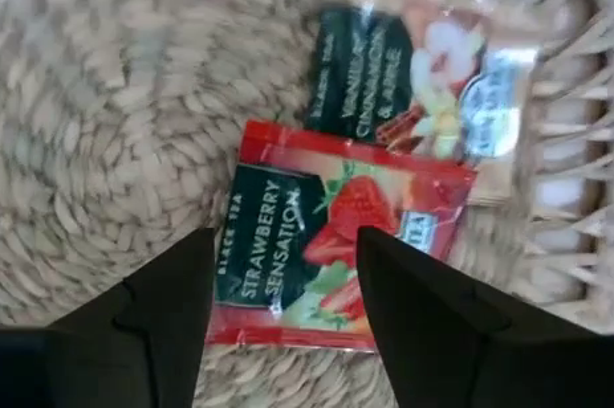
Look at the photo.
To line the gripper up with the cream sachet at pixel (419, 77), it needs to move 41 millimeters right.
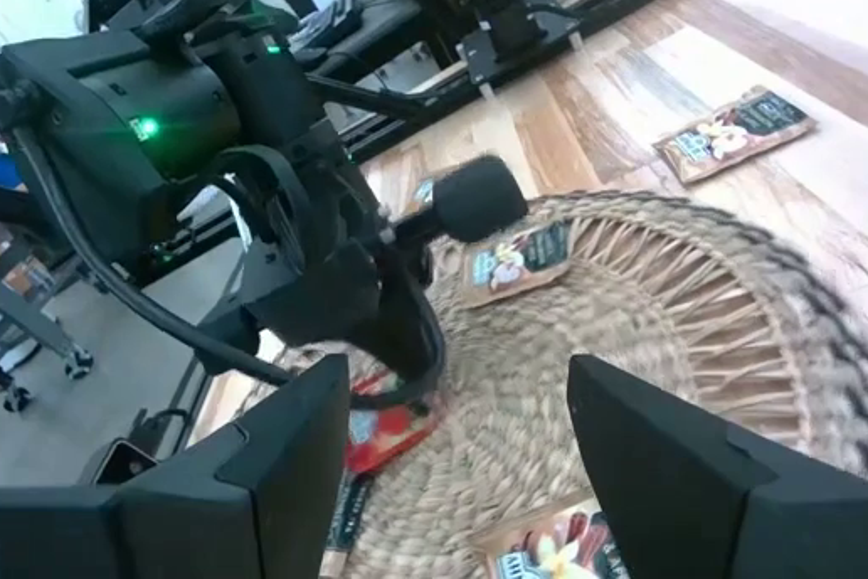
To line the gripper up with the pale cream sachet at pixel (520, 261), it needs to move 64 millimeters right.
